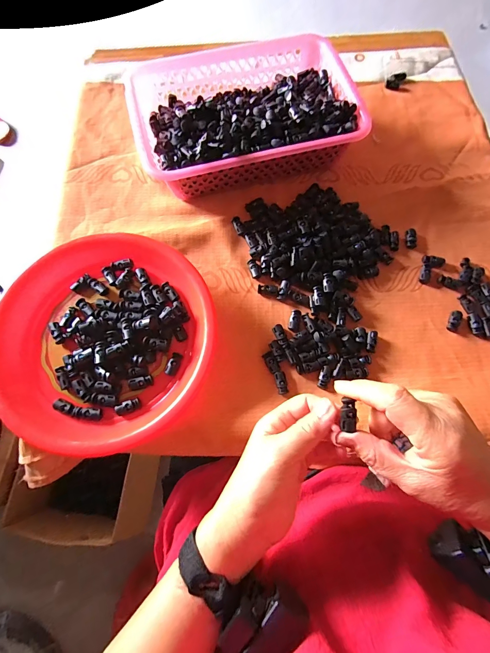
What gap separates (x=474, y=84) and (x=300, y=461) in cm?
189.5

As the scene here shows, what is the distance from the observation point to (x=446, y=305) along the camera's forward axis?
1.343 ft

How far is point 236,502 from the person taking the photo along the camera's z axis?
0.233 metres

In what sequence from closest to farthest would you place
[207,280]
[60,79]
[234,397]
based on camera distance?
[234,397], [207,280], [60,79]

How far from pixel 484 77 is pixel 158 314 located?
184.7cm

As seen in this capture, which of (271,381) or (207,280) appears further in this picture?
(207,280)

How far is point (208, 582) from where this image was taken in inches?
8.93

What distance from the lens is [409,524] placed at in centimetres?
29.3

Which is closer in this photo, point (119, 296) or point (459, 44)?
point (119, 296)

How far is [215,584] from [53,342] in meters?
0.307

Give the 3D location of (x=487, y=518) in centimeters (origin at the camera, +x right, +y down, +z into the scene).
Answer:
(17.4, 13.7, 22.2)

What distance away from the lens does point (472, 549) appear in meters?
0.244

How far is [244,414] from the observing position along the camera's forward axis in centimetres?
35.9

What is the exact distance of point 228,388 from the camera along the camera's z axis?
366mm

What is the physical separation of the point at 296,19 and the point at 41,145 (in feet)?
4.300

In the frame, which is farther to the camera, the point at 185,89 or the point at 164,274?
the point at 185,89

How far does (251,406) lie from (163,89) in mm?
485

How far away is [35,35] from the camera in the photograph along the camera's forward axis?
1.135 meters

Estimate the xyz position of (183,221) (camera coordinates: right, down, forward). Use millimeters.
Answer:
(-88, -152, 447)

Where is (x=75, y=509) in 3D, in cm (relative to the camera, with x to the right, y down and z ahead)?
(-39.8, 43.0, 72.6)

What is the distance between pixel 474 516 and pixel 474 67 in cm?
189.1

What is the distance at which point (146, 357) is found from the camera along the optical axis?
0.360m

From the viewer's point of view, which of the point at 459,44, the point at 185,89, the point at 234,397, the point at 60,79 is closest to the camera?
the point at 234,397
